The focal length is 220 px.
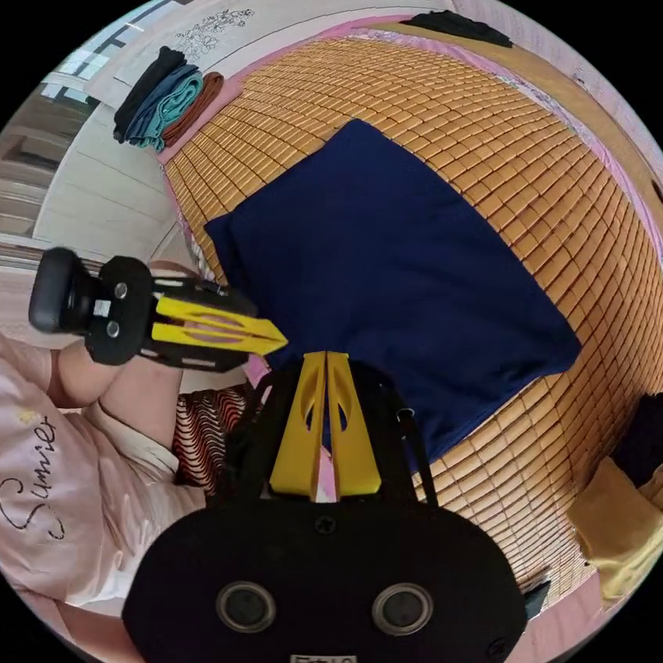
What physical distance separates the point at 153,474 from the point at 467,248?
1.806 feet

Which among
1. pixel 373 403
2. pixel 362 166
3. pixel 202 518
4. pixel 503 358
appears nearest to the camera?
pixel 202 518

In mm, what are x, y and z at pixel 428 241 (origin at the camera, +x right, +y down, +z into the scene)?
(102, -96, 211)

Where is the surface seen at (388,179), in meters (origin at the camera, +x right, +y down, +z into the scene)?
(0.070, -0.187, 0.231)

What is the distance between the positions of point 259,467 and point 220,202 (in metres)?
0.392

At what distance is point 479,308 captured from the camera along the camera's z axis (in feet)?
0.624

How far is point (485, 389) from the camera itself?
0.177m

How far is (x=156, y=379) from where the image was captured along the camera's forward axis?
0.987 ft

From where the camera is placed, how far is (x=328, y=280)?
0.775 feet

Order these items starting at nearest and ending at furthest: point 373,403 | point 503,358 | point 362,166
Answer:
point 373,403 < point 503,358 < point 362,166

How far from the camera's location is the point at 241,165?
304mm

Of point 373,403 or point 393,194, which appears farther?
point 393,194

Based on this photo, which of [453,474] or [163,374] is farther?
[163,374]

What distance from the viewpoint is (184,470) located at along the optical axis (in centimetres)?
30.2

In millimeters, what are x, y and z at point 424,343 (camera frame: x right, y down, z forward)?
(90, 10, 203)

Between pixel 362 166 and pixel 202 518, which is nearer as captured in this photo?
pixel 202 518

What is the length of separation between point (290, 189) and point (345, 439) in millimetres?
308

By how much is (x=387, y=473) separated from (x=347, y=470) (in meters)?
0.012

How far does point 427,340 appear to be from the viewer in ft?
0.663

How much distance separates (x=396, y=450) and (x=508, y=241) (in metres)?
0.266

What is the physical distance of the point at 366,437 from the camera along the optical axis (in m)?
0.070

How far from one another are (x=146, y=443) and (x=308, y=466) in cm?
38.8

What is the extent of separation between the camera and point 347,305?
0.747ft
